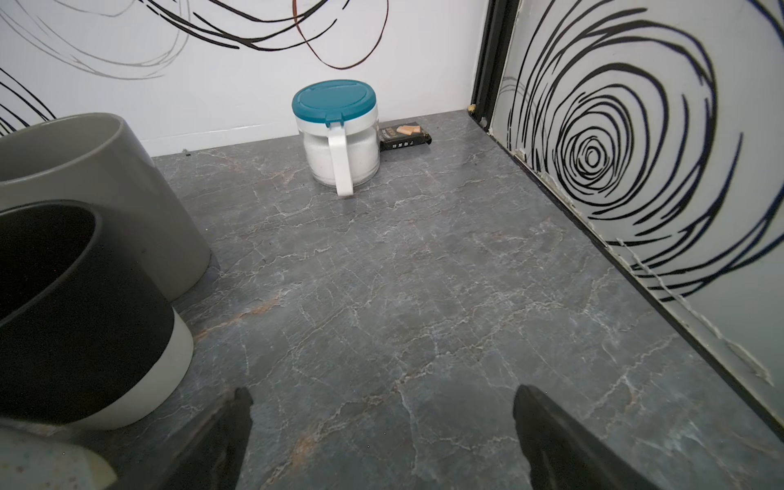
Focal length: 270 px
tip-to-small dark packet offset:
Right by 1.1 inches; up by 1.8 inches; forward by 12.3 inches.
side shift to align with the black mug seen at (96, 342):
Left by 5.2 inches.
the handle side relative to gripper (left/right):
Left.
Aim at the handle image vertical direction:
Up.
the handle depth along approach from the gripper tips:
7.7 inches.
